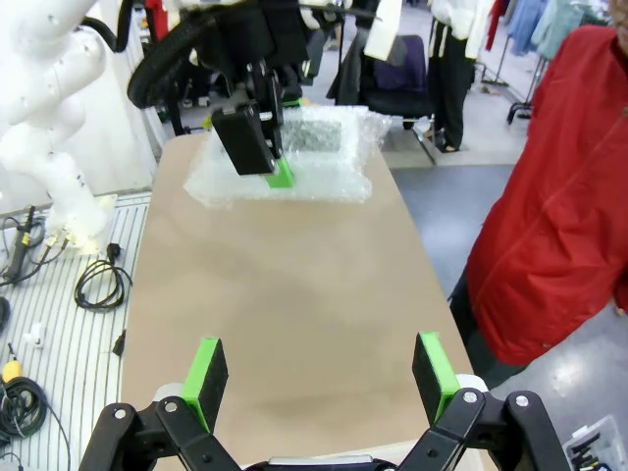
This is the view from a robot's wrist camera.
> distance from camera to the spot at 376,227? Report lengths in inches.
About 29.6 in
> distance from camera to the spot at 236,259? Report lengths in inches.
About 27.3 in
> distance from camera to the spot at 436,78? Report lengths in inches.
About 88.6 in
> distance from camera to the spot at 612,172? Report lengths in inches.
About 14.5 in
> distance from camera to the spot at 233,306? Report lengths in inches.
About 24.6 in
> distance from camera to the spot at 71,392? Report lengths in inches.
About 24.1 in
